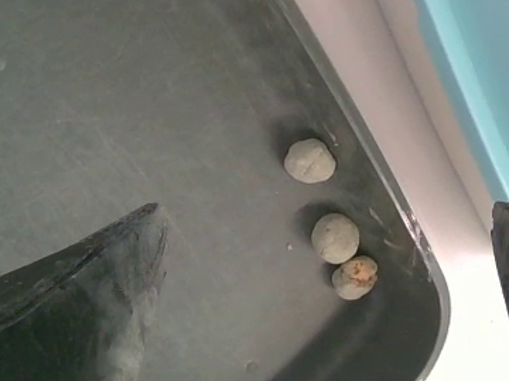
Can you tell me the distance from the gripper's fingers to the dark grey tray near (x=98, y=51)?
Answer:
~19.6 centimeters
